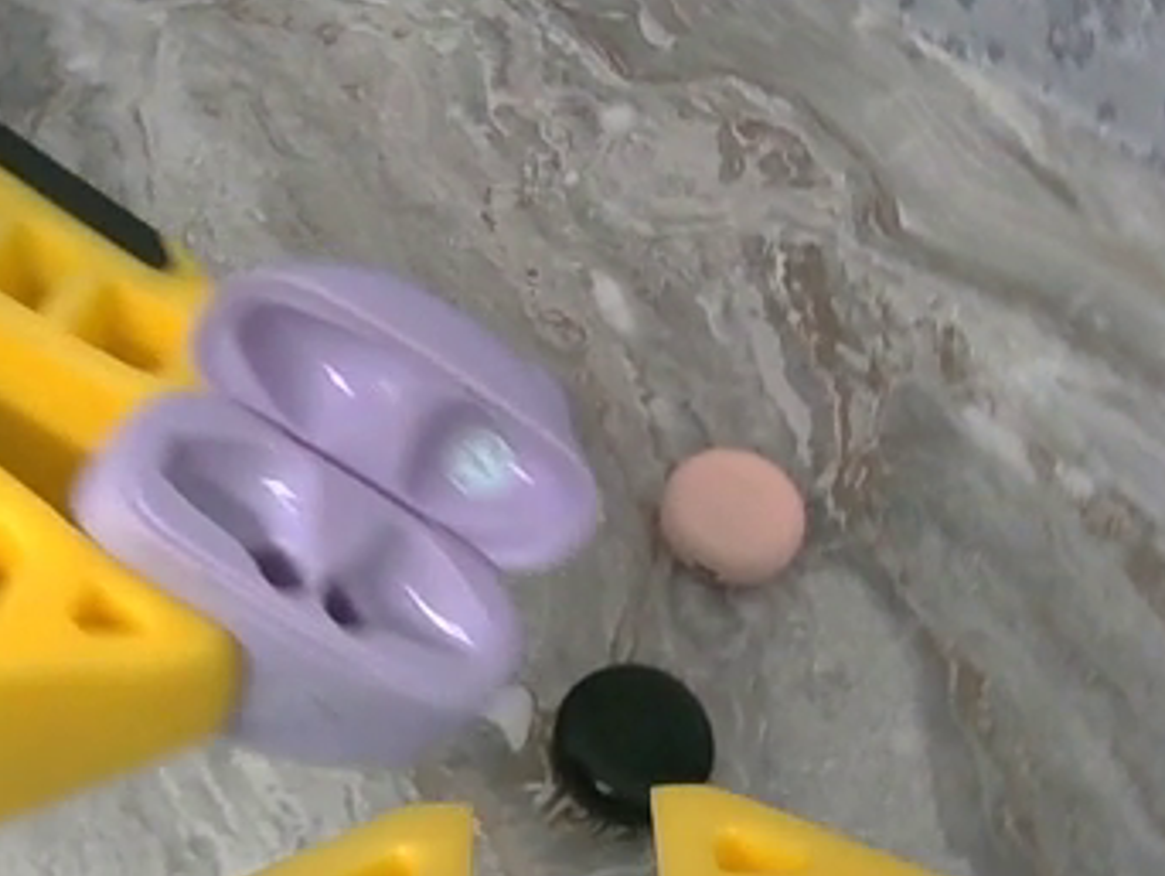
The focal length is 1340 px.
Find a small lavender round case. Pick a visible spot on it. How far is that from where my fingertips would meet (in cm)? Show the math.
Where the fingertips would meet: at (562, 862), depth ≈ 9.4 cm
Small lavender round case: at (373, 461), depth ≈ 14.3 cm
Forward = object depth - fingertip depth = 14.3 - 9.4 = 4.9 cm
Right of the fingertips ≈ -2.0 cm
Down from the fingertips ≈ -2.4 cm
Distance = √(forward² + right² + down²) = √(4.9² + (-2.0)² + (-2.4)²) = 5.8 cm
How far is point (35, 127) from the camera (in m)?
0.557
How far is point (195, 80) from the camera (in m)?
0.586
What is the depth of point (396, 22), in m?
0.628
